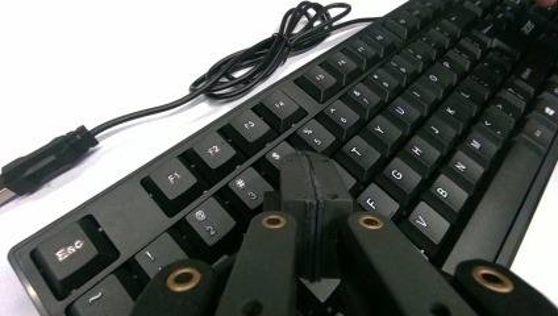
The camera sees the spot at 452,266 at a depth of 10 centimetres.
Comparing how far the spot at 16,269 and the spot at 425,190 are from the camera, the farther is the spot at 425,190.
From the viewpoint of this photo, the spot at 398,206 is 11 centimetres away.
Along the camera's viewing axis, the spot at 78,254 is 9 centimetres out.
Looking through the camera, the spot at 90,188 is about 12 centimetres away.
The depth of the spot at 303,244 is 8 centimetres.
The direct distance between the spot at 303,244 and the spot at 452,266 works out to 7 centimetres.
